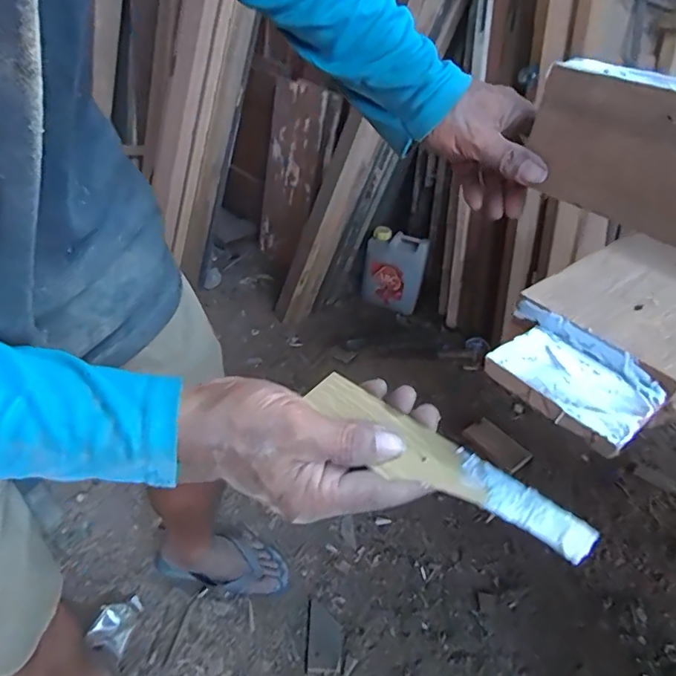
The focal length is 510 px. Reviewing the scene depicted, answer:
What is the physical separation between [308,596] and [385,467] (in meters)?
0.844

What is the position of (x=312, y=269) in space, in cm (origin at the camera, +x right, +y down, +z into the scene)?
(-8.7, -23.3, 174.7)

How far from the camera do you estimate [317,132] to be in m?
1.776

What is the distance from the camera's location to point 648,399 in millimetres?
261

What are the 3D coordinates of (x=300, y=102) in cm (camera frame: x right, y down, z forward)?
(-13.0, -82.0, 178.8)

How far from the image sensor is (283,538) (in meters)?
1.113

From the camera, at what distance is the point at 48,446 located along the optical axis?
0.274 meters

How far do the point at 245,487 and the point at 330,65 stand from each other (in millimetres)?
327

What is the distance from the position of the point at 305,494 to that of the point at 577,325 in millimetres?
178

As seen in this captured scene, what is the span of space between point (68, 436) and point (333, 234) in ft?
4.947

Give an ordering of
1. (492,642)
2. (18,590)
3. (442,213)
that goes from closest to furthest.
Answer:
(18,590)
(492,642)
(442,213)

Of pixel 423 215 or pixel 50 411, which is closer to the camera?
pixel 50 411

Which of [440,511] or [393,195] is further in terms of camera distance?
[393,195]

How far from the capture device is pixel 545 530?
25.5 cm

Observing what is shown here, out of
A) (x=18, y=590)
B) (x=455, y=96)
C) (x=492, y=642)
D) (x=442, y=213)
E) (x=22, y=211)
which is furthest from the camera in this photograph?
(x=442, y=213)

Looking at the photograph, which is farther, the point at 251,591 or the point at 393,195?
the point at 393,195

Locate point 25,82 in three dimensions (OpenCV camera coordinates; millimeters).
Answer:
(-135, -110, 222)

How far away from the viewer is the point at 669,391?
25.9 centimetres

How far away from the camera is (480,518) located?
115.7cm

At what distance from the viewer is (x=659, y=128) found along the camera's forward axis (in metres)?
0.348

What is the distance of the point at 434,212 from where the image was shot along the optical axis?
1852mm

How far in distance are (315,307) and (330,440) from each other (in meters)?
1.435

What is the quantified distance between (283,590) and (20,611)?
0.632 m
